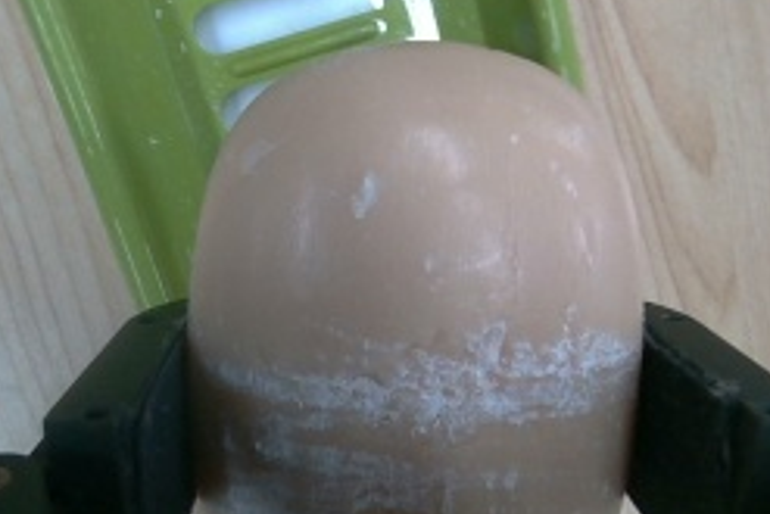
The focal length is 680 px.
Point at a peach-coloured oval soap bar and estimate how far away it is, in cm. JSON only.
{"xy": [416, 309], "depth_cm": 6.4}
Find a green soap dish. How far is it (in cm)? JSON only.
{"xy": [173, 29], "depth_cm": 14.4}
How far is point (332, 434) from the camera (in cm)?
6.8
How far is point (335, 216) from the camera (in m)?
0.064
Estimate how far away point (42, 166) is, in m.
0.152
